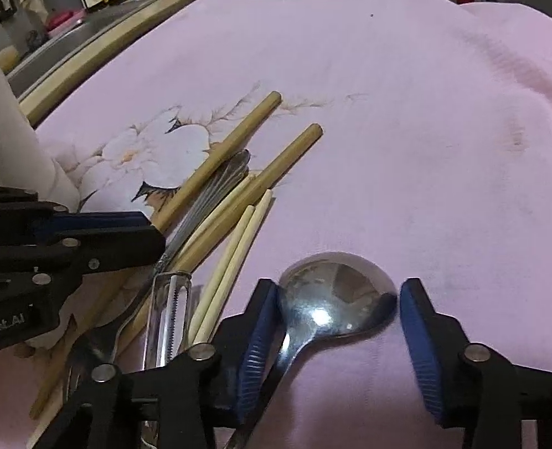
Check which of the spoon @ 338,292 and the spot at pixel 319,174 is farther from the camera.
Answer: the spot at pixel 319,174
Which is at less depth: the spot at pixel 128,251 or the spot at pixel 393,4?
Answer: the spot at pixel 128,251
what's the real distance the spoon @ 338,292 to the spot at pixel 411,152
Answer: 0.086 meters
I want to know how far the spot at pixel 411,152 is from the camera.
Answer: 0.158 meters
